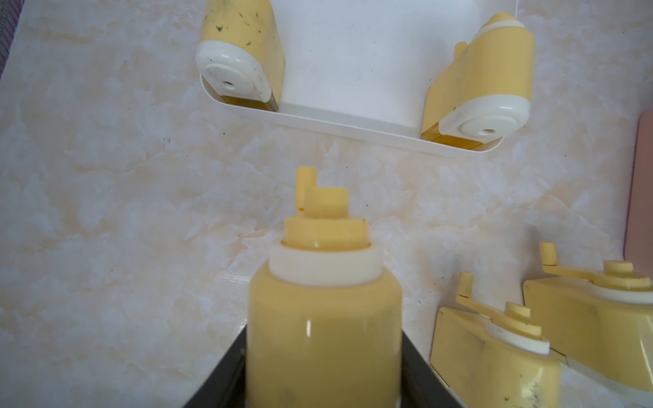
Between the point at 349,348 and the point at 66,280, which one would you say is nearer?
the point at 349,348

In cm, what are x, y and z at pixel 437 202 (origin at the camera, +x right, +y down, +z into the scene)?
(11.6, 0.3, 23.2)

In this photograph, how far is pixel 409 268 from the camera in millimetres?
226

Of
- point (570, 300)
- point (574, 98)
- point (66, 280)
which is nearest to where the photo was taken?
point (570, 300)

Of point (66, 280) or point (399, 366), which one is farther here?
point (66, 280)

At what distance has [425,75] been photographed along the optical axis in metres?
0.240

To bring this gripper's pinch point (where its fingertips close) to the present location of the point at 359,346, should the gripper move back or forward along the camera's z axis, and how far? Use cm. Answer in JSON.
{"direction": "back", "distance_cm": 3.7}

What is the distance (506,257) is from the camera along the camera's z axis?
23.0 centimetres

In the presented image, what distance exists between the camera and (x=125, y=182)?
224 millimetres

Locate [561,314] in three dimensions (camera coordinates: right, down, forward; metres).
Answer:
(0.199, 0.091, 0.191)

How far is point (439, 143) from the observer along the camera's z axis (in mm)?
207

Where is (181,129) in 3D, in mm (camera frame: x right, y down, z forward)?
(-143, -66, 230)

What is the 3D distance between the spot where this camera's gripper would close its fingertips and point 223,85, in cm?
16.6

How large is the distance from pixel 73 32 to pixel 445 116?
0.373 m

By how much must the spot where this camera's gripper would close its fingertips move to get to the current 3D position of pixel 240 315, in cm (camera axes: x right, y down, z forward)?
(-7.8, 5.2, 12.2)

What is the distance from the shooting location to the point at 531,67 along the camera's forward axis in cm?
15.8

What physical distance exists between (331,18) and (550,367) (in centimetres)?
32.2

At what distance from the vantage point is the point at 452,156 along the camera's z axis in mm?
233

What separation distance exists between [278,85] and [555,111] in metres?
0.293

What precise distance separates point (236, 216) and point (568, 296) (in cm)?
29.2

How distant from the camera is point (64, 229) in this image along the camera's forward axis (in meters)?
0.218

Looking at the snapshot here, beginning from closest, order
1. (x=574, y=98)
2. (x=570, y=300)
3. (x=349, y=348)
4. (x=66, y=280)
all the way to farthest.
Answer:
1. (x=349, y=348)
2. (x=570, y=300)
3. (x=66, y=280)
4. (x=574, y=98)

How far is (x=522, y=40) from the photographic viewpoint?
15.5 centimetres

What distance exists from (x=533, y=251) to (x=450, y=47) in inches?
8.49

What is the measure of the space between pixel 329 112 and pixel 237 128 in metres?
0.094

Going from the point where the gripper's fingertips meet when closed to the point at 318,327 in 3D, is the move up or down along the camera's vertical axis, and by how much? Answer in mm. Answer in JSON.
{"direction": "up", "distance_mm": 20}

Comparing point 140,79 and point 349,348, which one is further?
point 140,79
